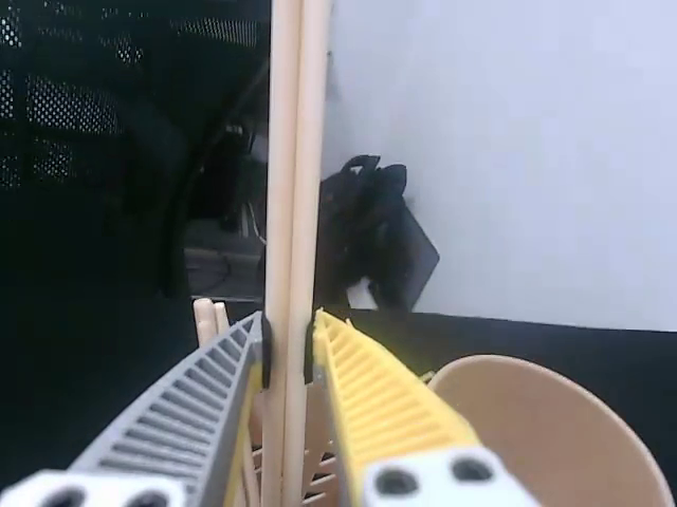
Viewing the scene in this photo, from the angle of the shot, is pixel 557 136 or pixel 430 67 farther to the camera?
pixel 430 67

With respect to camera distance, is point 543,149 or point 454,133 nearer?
point 543,149

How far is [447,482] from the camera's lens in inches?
2.86

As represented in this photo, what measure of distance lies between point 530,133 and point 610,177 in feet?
0.395

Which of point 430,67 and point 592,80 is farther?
point 430,67

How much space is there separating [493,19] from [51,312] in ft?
2.172

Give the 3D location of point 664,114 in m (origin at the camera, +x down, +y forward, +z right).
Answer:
(-0.155, 0.564, 0.398)

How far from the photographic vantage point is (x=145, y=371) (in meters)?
0.347

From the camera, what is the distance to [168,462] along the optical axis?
3.11 inches

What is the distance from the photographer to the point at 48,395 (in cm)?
30.9

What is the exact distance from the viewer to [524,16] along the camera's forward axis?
65.5cm

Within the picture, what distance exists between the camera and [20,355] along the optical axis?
0.328 metres

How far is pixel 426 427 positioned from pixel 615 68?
657 mm

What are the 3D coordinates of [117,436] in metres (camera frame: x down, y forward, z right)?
(0.032, 0.081, -0.035)

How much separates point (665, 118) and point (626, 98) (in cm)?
5.0

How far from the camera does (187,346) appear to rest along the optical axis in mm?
377

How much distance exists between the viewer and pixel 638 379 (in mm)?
511
